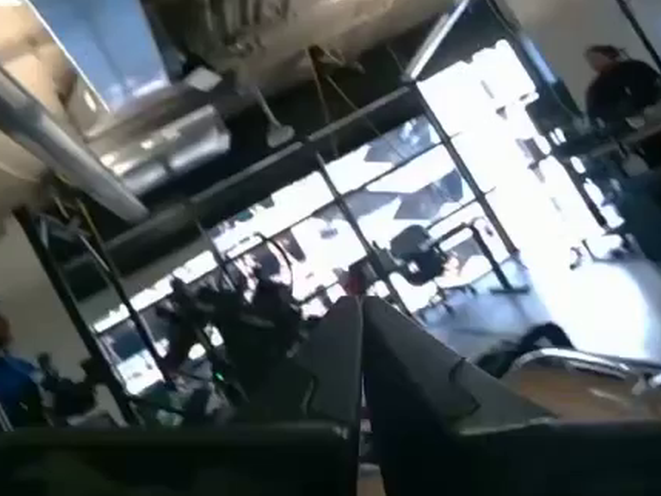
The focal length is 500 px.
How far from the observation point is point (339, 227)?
431.7cm

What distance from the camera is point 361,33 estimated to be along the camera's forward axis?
13.997ft

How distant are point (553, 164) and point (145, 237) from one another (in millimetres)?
3435

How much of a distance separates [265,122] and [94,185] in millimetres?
1605

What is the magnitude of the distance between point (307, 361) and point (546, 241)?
4.551 metres

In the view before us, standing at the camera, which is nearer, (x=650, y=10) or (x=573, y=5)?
(x=650, y=10)

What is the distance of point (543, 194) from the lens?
4176mm

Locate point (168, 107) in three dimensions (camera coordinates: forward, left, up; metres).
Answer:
(3.730, 1.221, 1.065)

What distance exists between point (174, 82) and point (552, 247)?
128.31 inches

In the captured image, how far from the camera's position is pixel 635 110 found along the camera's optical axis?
3406 millimetres

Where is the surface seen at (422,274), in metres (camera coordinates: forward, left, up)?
(4.291, -0.787, -0.228)

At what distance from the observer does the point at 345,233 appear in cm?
431.3

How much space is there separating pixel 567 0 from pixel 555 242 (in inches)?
73.38

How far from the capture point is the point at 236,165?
431.4 cm

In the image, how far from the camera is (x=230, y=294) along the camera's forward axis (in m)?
0.645

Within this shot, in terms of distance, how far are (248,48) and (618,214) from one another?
9.470ft

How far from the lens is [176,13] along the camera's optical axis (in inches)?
117.97

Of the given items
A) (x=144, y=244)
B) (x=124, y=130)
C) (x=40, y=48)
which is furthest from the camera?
(x=144, y=244)

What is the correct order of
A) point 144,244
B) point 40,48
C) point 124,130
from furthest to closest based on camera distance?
1. point 144,244
2. point 124,130
3. point 40,48

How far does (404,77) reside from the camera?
443.0 centimetres

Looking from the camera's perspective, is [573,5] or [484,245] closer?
[573,5]

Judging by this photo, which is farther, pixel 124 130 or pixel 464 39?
pixel 464 39

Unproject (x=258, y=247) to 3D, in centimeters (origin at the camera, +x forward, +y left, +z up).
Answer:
(427.8, 62.1, 0.9)
